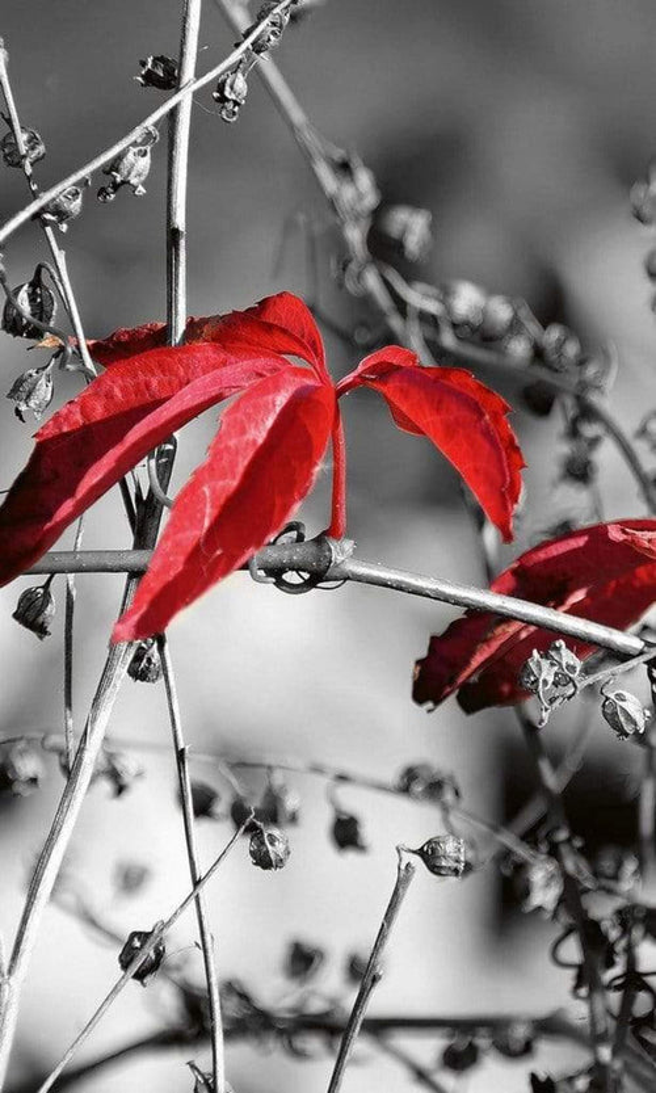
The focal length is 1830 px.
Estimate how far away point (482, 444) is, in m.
0.323
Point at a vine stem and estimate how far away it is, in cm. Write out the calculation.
Pixel: (373, 576)
Edge pixels: (32, 566), (646, 644)
Size in pixels = sqrt((646 - 32)^2 + (644 - 566)^2) = 619 px
Real size: about 11.4 cm
Depth = focal length * real size / size in pixels = 1830 * 11.4 / 619 = 33.7 cm
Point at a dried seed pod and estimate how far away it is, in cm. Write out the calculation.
Pixel: (130, 167)
Edge pixels: (105, 201), (156, 130)
Size in pixels = sqrt((156 - 105)^2 + (201 - 130)^2) = 87 px
Real size: about 1.7 cm
Depth = focal length * real size / size in pixels = 1830 * 1.7 / 87 = 35.8 cm
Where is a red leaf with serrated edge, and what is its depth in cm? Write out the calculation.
Pixel: (236, 495)
Edge pixels: (131, 639), (315, 382)
Size in pixels = sqrt((315 - 131)^2 + (639 - 382)^2) = 316 px
Real size: about 5.4 cm
Depth = focal length * real size / size in pixels = 1830 * 5.4 / 316 = 31.3 cm
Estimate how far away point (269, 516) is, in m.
0.310
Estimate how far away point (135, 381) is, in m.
0.337
